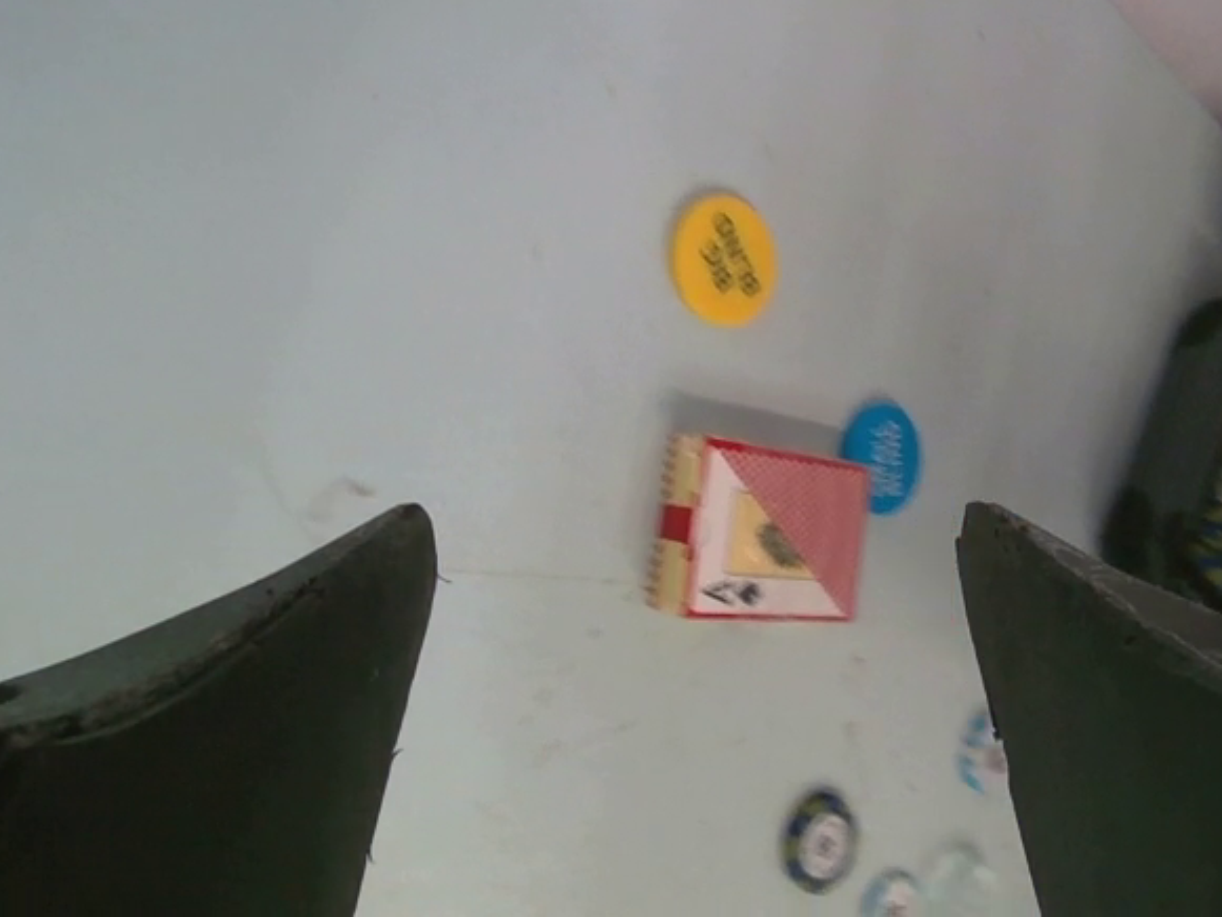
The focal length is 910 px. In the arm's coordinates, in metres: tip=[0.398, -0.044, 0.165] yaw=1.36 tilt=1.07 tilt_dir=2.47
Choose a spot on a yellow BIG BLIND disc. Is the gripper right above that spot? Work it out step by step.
Yellow BIG BLIND disc: pixel (726, 259)
Going straight down, the gripper lands at: (372, 483)
Error right in the image ≈ 0.132 m
Error up in the image ≈ 0.080 m
Image right, in the arm's axes = (cos(yaw), sin(yaw)) = (cos(1.36), sin(1.36)) = (0.209, 0.978)
Image up, in the arm's axes = (-sin(yaw), cos(yaw)) = (-0.978, 0.209)
Move = error right × image right + error up × image up = 0.132 × (0.209, 0.978) + 0.080 × (-0.978, 0.209) = (-0.051, 0.146) m
Target = tip + move = (0.398, -0.044) + (-0.051, 0.146) = (0.347, 0.102) m
Distance to move = √((-0.051)² + 0.146²) = 0.155 m
Lined up (within 0.02 m)? 0.155 ≥ 0.02, so no
